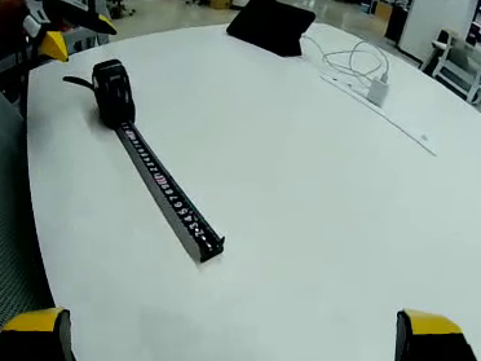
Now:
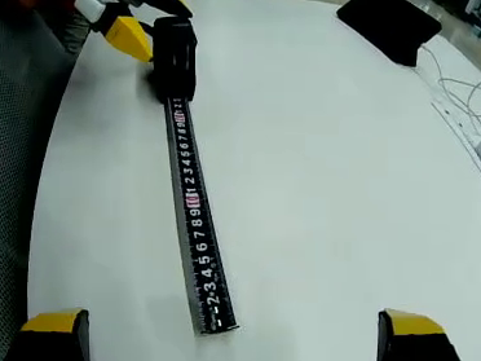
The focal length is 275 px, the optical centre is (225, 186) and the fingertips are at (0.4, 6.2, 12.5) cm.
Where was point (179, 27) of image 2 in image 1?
[113, 67]
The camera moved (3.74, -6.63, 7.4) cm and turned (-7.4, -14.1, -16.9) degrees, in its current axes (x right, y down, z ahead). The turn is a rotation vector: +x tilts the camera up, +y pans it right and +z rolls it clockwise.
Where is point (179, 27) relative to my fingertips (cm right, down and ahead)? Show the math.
Match in image 1: (113, 67)
Lens distortion: too large to triangulate
Depth by eye ≈ 24.6 cm
Right of the camera ≈ -4.7 cm
Down from the camera ≈ -16.2 cm
From the fingertips = (right, down, depth) - fingertips = (-4.7, -16.2, 24.6) - (0.4, 6.2, 12.5) = (-5.1, -22.4, 12.1) cm
Between the fingers? no
